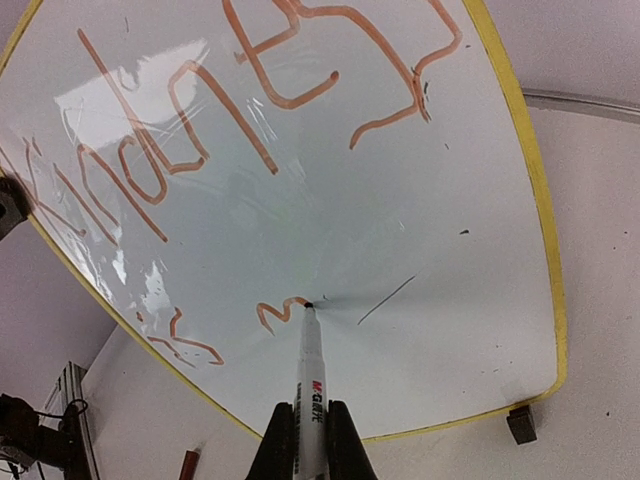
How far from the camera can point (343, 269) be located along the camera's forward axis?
13.0 centimetres

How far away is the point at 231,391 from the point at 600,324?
0.251m

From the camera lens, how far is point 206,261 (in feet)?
0.456

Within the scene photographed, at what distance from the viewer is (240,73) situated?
0.311 ft

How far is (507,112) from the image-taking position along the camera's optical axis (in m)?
0.088

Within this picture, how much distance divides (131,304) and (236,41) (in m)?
0.141

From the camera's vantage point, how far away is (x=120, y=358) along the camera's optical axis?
48.7 cm

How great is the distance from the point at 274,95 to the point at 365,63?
2.9 centimetres

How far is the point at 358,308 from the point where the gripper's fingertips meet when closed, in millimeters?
54

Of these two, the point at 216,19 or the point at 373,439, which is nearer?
the point at 216,19

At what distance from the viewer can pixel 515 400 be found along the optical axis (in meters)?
0.166

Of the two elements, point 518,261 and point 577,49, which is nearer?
point 518,261

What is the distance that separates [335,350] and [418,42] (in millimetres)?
132

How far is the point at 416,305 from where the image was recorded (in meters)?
0.134

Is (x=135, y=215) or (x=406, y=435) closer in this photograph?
(x=135, y=215)

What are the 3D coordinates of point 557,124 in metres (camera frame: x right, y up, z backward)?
(0.255, 0.122, -0.284)

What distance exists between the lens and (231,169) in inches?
4.48

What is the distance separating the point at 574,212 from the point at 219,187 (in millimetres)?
273

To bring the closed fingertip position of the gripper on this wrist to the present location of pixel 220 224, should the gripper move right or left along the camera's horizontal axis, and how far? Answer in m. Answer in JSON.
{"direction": "left", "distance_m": 0.037}

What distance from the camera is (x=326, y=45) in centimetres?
8.7

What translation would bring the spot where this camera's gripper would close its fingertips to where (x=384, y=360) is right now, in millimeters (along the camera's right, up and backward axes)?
(32, -6, -63)

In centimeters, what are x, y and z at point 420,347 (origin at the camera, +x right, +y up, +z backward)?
(4.9, -4.9, -14.9)

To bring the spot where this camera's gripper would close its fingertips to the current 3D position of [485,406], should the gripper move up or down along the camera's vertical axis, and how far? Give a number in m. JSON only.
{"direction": "down", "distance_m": 0.047}

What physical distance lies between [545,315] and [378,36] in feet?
0.431

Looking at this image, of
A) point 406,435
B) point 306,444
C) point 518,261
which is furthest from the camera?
point 406,435

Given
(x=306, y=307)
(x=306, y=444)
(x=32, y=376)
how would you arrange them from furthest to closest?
(x=32, y=376) > (x=306, y=307) > (x=306, y=444)

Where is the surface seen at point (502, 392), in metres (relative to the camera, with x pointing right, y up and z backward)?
(0.107, -0.085, -0.162)
